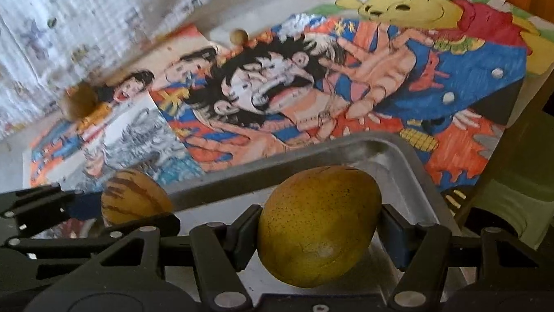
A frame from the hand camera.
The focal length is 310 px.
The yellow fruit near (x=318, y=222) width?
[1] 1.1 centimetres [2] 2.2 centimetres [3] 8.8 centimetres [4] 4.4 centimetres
[4] 4.4 centimetres
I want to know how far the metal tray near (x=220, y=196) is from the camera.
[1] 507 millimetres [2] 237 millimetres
[2] 237 millimetres
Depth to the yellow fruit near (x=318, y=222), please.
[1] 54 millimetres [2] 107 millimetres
[2] 107 millimetres
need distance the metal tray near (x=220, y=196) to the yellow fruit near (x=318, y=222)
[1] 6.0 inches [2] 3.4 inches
[1] 6.0 inches
